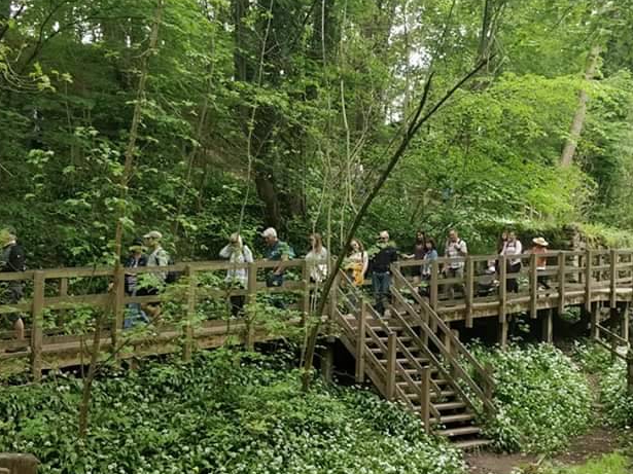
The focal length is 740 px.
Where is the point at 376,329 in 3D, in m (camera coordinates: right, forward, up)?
(1.14, 13.90, -1.76)

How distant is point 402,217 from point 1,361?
1325 centimetres

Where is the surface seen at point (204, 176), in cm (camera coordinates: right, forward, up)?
(-255, 1711, 139)

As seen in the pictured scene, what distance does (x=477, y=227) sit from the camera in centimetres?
2134

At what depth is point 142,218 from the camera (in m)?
16.6

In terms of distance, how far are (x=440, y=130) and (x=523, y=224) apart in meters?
4.41

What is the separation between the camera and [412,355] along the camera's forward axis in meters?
13.7

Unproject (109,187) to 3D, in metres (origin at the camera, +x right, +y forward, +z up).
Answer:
(-2.36, 8.64, 0.56)

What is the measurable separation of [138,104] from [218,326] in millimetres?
4314

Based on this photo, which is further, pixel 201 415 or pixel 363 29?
pixel 363 29

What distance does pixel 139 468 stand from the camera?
8935 millimetres

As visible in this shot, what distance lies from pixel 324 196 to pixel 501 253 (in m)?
4.86

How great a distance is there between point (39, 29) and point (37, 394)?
25.3 ft

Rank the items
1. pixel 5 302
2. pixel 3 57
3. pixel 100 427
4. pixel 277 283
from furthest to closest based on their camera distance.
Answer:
pixel 277 283 > pixel 5 302 > pixel 100 427 > pixel 3 57

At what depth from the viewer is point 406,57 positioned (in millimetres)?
16860

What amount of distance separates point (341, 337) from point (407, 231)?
7.86 meters

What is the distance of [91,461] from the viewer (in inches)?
346

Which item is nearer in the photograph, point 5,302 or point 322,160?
point 5,302

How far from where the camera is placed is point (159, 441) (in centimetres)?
943

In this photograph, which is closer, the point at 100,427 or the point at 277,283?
the point at 100,427

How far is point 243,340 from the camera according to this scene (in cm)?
1193

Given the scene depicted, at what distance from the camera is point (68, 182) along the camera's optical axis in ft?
51.6

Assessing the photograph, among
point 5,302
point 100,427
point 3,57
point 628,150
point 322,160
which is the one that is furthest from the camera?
point 628,150
